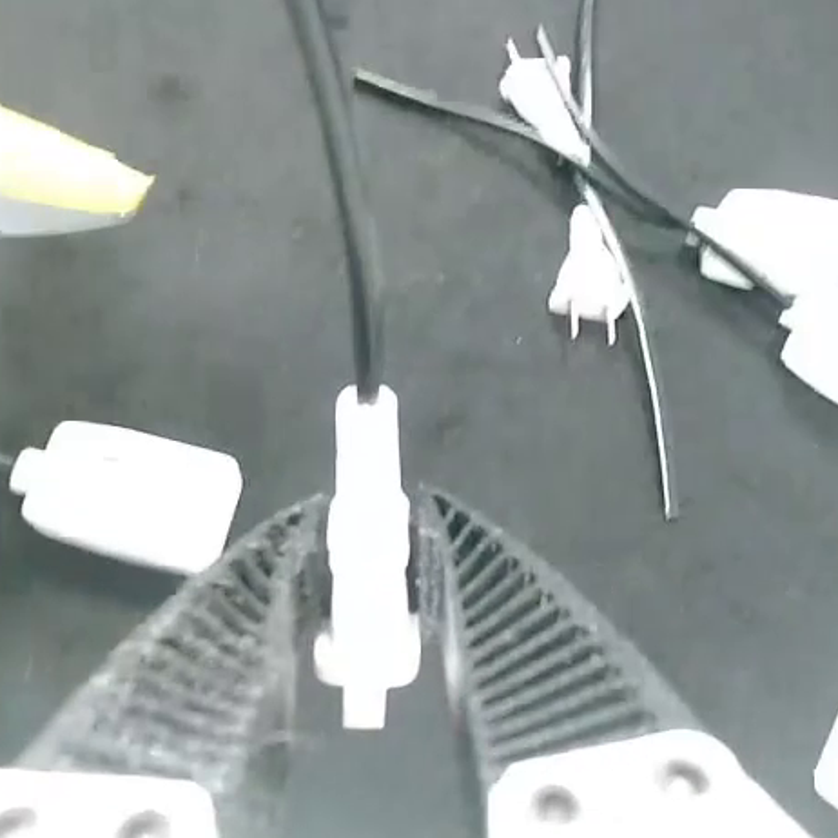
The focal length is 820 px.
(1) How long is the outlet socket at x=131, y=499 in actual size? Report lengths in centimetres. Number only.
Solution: 6.2
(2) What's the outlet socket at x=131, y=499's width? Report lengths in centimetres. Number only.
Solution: 3.5
